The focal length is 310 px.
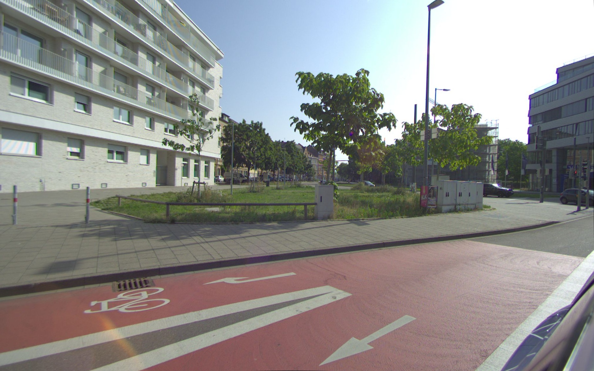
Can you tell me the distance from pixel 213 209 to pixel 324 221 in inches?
171

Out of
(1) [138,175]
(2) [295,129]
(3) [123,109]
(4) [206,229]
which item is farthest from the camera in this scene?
(1) [138,175]

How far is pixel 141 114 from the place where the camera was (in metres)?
27.3

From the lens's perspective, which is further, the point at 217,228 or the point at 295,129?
the point at 295,129

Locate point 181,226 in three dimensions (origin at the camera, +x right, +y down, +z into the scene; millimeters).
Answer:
(-2940, 1128, 8113)

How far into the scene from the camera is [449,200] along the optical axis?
13.8 meters

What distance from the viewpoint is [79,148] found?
21949mm

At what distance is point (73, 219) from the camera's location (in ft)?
28.7

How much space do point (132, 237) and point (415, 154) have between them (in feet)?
87.1

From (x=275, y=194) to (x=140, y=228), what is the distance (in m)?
16.0

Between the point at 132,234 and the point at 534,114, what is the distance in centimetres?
8124

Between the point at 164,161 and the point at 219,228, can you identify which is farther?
the point at 164,161

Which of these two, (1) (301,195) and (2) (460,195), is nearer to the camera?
(2) (460,195)

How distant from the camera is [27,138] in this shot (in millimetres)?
18343

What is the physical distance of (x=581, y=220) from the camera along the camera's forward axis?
44.4 feet

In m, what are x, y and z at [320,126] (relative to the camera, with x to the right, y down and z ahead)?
(1.14, -2.17, 12.52)

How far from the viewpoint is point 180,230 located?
24.9ft

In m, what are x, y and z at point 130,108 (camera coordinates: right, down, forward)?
(-13.72, -6.01, 25.94)

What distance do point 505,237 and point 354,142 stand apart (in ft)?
21.3

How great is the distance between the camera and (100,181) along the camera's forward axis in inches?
928

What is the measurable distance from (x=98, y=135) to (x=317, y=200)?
1984 centimetres

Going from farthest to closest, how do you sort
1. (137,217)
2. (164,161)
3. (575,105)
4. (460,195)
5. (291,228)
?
(575,105), (164,161), (460,195), (137,217), (291,228)

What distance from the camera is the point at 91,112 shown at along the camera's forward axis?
22027 mm
